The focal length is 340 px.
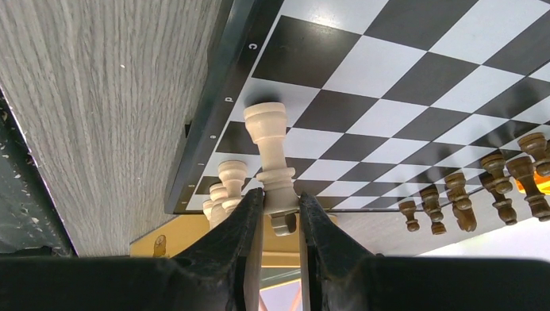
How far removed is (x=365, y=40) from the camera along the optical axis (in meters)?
0.12

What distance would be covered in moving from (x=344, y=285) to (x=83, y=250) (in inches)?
16.57

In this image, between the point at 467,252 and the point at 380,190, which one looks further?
the point at 467,252

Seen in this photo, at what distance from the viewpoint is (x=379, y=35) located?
122mm

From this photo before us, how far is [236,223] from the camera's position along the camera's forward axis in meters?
0.10

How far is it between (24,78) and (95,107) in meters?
0.03

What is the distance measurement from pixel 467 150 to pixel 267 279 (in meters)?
0.34

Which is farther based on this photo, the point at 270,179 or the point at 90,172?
the point at 90,172

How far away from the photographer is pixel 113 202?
0.911ft

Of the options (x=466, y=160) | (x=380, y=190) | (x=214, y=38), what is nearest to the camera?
(x=214, y=38)

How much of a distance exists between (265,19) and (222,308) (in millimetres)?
88

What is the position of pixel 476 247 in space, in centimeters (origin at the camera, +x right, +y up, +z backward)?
(42.5, -19.5, -70.2)

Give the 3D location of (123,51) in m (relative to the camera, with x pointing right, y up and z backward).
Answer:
(-0.060, 0.041, -0.137)

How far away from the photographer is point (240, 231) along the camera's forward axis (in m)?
0.09

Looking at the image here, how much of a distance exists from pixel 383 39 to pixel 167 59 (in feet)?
0.28

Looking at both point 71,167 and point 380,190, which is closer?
point 71,167

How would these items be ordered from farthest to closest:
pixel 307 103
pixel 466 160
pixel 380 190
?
pixel 380 190, pixel 466 160, pixel 307 103

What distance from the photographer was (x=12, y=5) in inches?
4.51

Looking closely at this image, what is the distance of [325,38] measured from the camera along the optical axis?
0.12m

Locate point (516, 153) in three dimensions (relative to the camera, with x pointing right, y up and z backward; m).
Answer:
(0.179, 0.001, -0.246)

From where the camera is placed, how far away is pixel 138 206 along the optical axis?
0.959 feet

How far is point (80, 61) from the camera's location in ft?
0.46

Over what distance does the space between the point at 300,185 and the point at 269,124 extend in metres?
0.11
